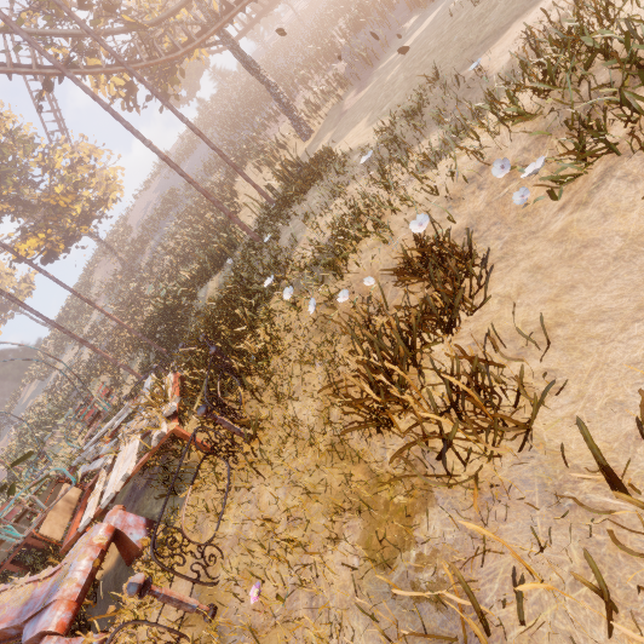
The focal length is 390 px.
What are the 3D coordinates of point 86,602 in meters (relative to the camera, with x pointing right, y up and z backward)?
(-3.25, -3.89, -5.45)

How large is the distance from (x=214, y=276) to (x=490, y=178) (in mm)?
13263

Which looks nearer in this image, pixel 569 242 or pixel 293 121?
pixel 569 242

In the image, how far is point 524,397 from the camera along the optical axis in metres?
2.38

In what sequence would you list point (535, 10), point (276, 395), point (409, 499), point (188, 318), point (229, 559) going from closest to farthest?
point (409, 499), point (229, 559), point (276, 395), point (535, 10), point (188, 318)

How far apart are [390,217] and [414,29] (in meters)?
17.5

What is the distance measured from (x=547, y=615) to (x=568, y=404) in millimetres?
1043

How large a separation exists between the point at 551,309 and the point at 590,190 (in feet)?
3.60

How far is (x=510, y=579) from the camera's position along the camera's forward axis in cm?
182

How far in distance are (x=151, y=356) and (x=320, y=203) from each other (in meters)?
13.2

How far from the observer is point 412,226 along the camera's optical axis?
458cm

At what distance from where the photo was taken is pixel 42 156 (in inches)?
1333

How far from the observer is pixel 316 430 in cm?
399

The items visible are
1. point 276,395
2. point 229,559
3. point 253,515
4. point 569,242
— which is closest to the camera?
point 569,242

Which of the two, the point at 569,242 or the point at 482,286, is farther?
the point at 482,286

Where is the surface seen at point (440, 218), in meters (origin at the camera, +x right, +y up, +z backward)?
(1.51, 1.31, -4.89)

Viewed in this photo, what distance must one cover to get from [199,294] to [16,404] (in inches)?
2133

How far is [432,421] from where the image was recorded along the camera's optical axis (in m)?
2.67

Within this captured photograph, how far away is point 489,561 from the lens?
1934mm

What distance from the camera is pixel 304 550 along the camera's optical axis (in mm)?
2738

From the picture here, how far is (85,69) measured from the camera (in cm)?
1739

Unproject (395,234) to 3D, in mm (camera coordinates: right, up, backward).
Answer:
(1033, 1221, -5385)

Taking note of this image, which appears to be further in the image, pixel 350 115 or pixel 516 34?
pixel 350 115
